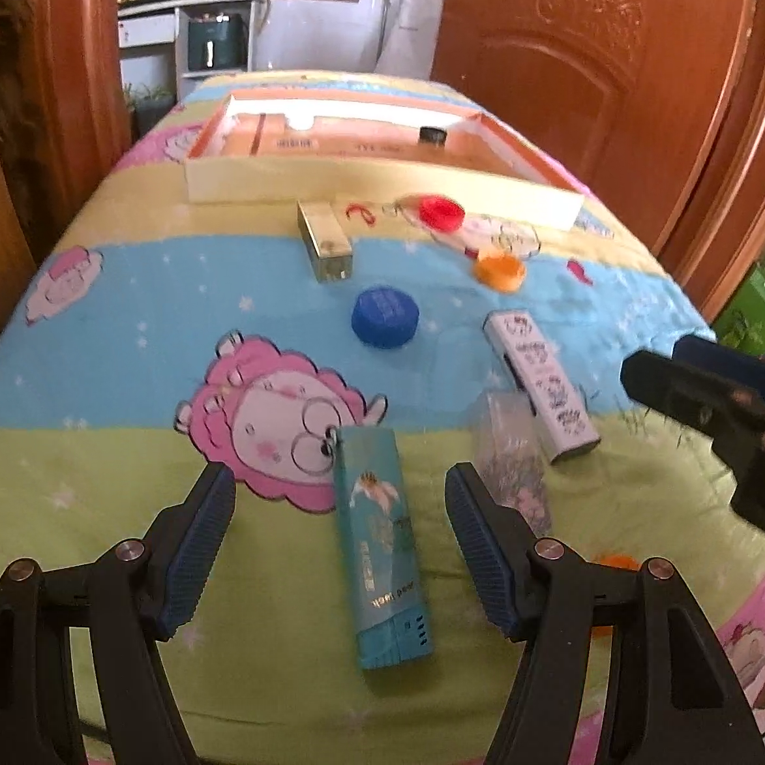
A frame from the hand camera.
What depth does the camera see the red cap at <439, 212> at? Roughly is fine. 10 in
Does the blue cap at <384, 319> stretch wider than 1.9 in? (Y/N) N
If I'm looking through this camera, how far away is the blue cap at <384, 319>? Roughly is fine. 7 in
